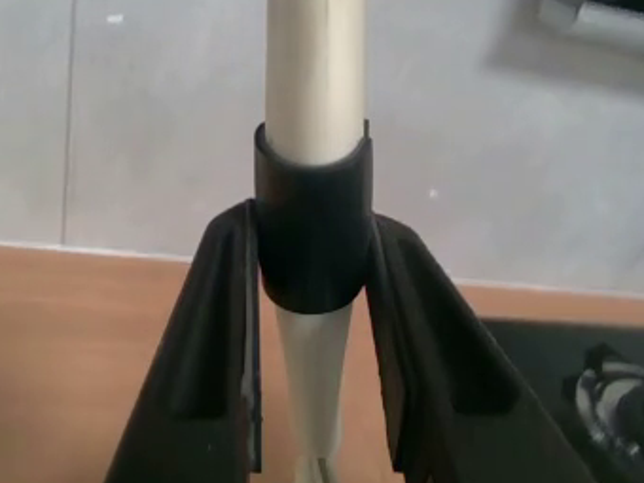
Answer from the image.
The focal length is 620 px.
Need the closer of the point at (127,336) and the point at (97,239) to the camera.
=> The point at (127,336)
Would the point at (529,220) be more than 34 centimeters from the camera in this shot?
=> Yes
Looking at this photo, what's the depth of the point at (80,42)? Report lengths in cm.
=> 54.5 centimeters
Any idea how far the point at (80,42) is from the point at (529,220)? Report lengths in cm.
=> 50.6 centimeters
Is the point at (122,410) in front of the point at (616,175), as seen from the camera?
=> Yes
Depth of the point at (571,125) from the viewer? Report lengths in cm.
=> 64.1 centimeters
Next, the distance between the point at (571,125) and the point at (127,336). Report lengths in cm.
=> 48.7 centimeters
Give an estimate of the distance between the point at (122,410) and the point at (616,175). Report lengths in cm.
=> 56.3 centimeters
